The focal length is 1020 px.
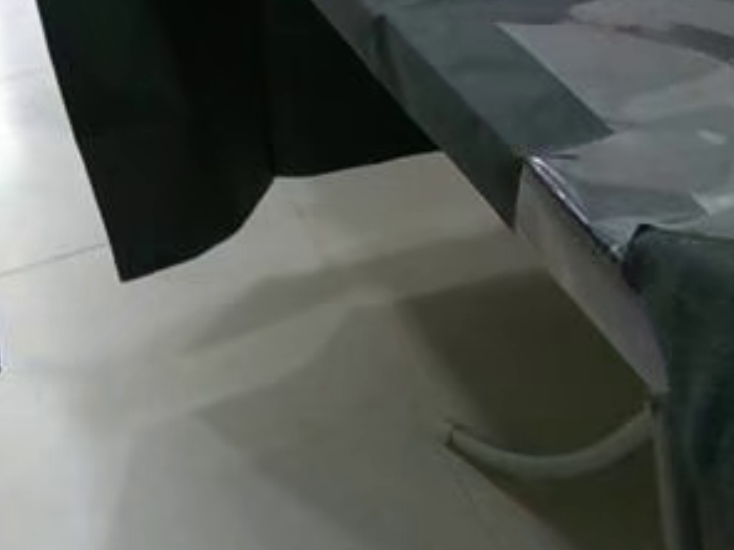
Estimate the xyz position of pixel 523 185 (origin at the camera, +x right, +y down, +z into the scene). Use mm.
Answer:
(28, -17, 190)

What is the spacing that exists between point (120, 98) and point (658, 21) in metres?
0.66

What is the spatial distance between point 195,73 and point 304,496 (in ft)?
1.34

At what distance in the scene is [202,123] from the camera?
876 millimetres

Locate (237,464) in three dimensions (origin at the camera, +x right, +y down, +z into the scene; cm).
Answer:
(-12.6, 18.4, 100.6)

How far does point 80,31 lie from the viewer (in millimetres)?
775

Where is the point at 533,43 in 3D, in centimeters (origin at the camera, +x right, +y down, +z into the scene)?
(3.5, -4.9, 21.7)

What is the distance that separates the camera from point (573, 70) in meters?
0.21

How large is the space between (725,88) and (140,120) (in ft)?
2.28

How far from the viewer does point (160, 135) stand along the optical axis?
2.789 feet

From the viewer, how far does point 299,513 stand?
96.1 cm

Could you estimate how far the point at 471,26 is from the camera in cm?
22.6

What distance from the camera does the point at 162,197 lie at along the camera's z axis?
35.50 inches

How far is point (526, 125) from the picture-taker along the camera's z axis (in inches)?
7.63

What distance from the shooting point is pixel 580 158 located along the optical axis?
0.18 meters
